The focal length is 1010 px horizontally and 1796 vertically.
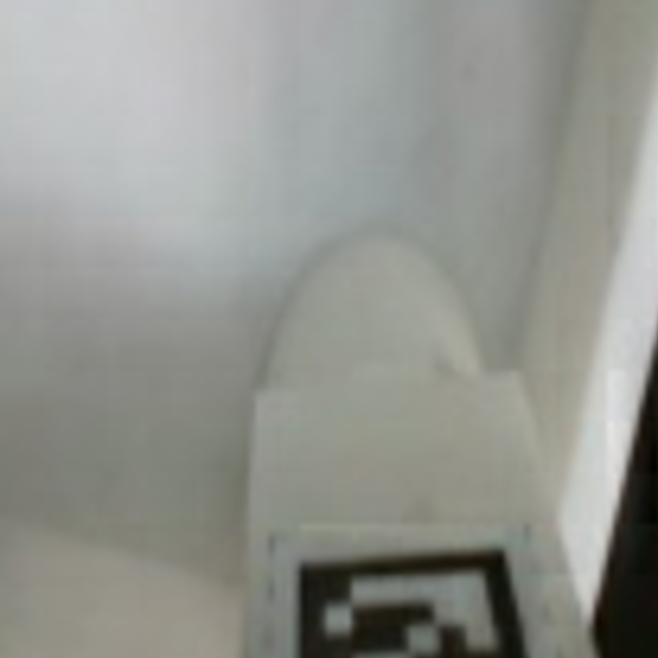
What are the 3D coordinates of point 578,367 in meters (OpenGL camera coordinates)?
(0.032, -0.003, -0.128)

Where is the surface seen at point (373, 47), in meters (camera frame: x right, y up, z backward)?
(0.006, 0.021, -0.138)

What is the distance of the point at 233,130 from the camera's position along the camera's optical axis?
13.8 centimetres

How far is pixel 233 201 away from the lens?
14.0cm

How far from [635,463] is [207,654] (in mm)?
68

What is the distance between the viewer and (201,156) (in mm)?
139

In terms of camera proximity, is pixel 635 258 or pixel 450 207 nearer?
pixel 635 258

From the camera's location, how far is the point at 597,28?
0.138 metres

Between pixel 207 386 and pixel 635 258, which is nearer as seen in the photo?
pixel 635 258

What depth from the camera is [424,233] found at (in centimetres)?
14.3

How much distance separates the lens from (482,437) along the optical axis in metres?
0.100

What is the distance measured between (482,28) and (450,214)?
1.5 centimetres

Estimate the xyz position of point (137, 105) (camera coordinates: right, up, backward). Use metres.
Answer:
(-0.026, 0.017, -0.137)

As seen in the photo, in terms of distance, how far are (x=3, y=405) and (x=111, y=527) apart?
0.059 feet

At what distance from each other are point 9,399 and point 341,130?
0.168 ft

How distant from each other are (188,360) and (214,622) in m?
0.022

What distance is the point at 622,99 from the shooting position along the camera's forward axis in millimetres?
127

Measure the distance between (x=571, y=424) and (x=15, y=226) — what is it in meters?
0.076

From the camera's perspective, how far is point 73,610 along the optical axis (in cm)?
13.9

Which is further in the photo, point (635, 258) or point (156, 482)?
point (156, 482)

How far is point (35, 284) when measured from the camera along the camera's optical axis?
0.462ft
